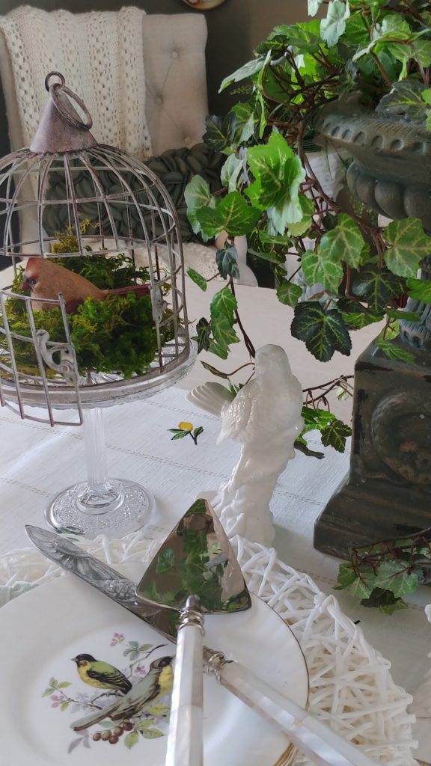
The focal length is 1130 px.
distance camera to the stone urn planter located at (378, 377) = 86.2 centimetres
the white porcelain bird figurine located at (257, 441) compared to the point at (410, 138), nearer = The point at (410, 138)
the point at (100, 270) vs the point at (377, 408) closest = The point at (377, 408)
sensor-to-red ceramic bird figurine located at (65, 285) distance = 95.4 centimetres
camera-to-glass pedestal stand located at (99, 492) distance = 99.0 centimetres
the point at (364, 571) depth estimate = 84.7 centimetres
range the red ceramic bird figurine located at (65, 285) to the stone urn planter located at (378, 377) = 27.9 centimetres
